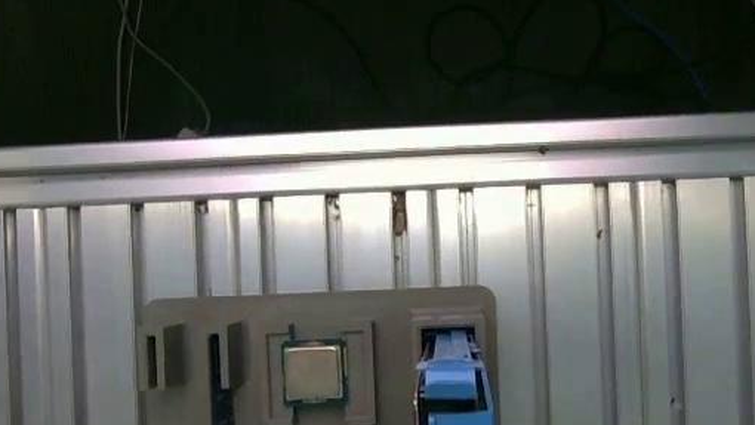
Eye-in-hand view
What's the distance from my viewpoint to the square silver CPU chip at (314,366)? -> roughly 32.9 centimetres
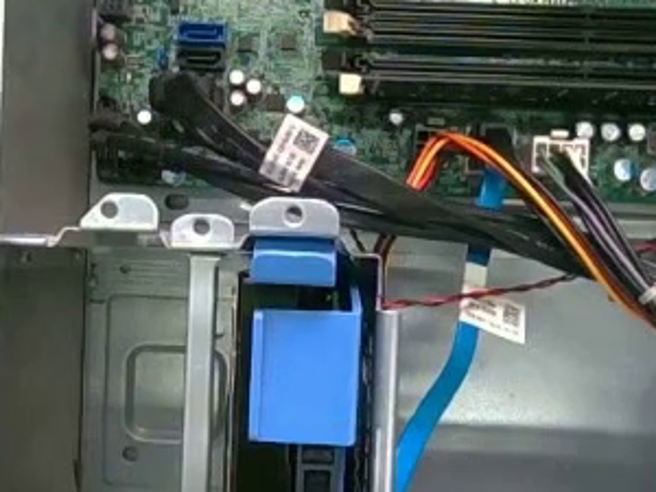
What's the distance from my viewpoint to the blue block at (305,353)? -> roughly 17.1 centimetres
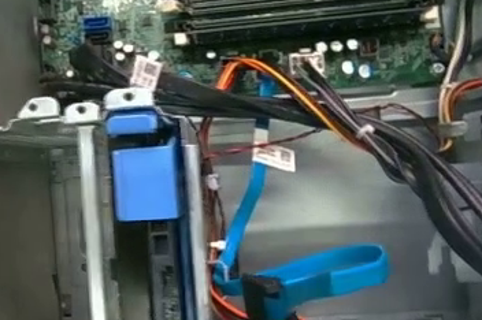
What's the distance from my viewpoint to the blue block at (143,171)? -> roughly 19.8 centimetres
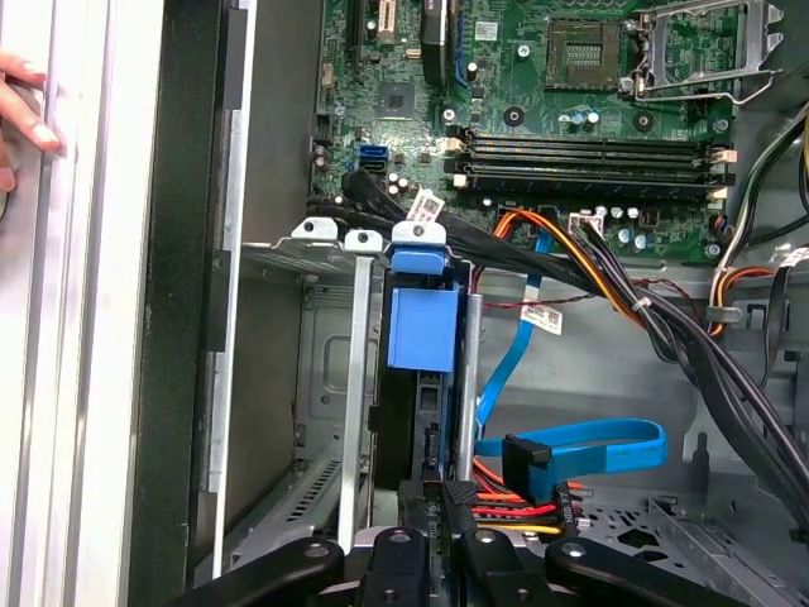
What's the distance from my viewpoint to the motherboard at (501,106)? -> roughly 30.1 centimetres
